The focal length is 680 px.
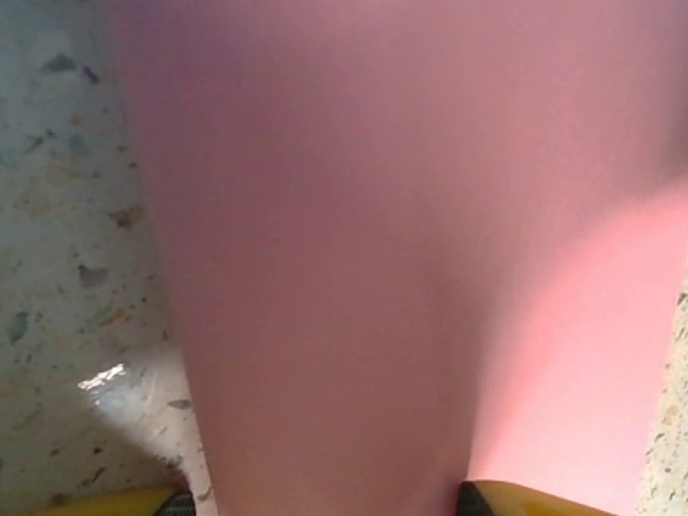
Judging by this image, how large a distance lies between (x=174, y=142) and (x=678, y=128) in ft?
0.252

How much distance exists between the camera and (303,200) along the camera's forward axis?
0.076 meters

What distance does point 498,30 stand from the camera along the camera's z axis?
0.079m

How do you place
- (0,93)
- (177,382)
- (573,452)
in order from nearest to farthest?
(0,93) → (177,382) → (573,452)

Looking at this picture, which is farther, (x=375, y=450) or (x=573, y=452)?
(x=573, y=452)

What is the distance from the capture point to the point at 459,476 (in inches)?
4.35

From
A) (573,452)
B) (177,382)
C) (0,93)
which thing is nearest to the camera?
(0,93)

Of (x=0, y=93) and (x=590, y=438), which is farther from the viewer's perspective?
(x=590, y=438)

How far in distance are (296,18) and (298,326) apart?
0.036 metres

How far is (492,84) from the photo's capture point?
82 mm

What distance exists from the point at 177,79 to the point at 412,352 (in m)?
0.049

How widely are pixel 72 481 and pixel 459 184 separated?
6.0 cm

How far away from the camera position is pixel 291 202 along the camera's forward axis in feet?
0.247

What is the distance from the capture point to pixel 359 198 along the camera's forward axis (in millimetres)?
79

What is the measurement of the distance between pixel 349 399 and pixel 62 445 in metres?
0.036

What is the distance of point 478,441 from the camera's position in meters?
0.110

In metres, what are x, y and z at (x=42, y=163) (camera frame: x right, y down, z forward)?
(-0.029, -0.009, 0.063)

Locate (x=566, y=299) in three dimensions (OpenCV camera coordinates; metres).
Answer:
(0.034, 0.007, 0.107)

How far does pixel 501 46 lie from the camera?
0.263ft

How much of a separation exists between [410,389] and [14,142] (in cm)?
6.0

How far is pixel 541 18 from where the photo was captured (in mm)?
82

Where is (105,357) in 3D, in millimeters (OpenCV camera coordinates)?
(-27, 11, 75)
